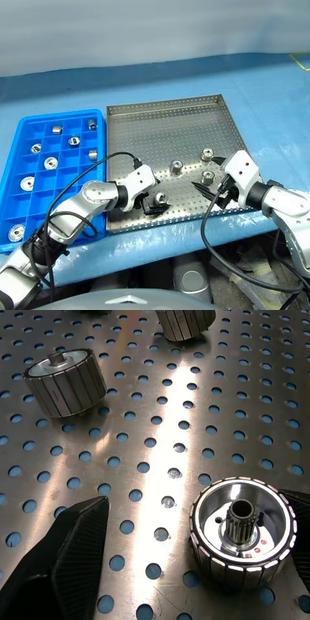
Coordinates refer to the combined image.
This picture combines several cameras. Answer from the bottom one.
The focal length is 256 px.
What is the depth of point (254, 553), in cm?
8.8
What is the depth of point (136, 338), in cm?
19.5
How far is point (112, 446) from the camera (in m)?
0.139
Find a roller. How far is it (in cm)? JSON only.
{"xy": [243, 533], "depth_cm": 8.8}
